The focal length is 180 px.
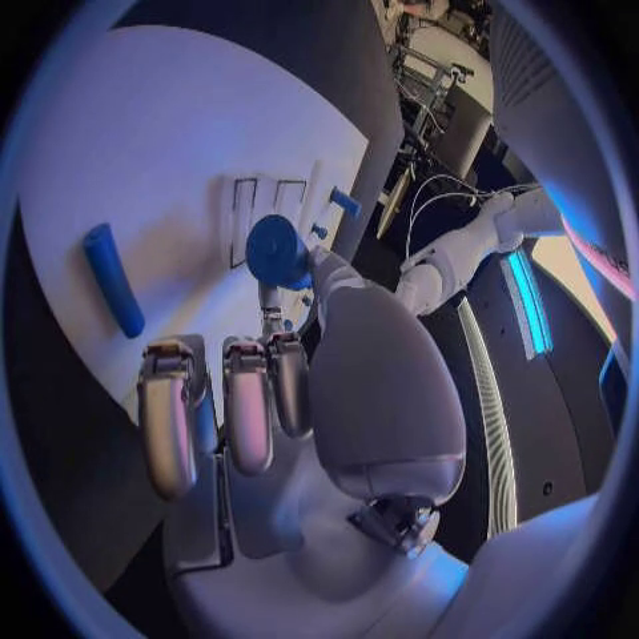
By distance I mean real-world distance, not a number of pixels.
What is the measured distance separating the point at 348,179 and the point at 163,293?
288mm

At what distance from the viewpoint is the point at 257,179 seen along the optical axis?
10.7 cm

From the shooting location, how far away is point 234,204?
103 mm

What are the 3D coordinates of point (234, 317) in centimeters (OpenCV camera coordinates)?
(-8.9, -0.2, 18.6)

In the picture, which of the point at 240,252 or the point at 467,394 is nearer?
the point at 240,252

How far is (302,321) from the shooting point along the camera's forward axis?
492 mm

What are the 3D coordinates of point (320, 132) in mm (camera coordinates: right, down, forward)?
(5, -155, 146)

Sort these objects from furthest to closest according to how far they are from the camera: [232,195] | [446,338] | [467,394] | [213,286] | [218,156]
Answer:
[446,338] → [467,394] → [213,286] → [232,195] → [218,156]

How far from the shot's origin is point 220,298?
151 millimetres

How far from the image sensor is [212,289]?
13.6cm

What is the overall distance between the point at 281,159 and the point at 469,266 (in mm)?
400

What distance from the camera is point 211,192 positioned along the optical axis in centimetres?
9.2

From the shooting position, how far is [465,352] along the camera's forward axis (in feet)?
6.08

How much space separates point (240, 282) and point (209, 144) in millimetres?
107

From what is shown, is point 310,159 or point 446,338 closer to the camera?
point 310,159

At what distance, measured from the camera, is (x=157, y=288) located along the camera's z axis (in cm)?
8.7

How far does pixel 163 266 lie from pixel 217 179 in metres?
0.06
